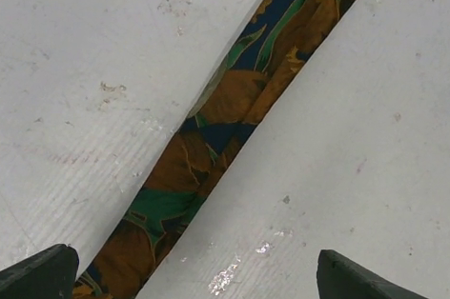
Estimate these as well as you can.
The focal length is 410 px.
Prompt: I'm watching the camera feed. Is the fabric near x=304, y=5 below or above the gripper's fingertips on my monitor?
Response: Above.

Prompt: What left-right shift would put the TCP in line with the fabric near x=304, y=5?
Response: Right: 63 millimetres.

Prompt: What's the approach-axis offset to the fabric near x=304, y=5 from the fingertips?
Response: ~178 millimetres.

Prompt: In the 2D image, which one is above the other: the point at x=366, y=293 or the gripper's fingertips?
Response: The gripper's fingertips.

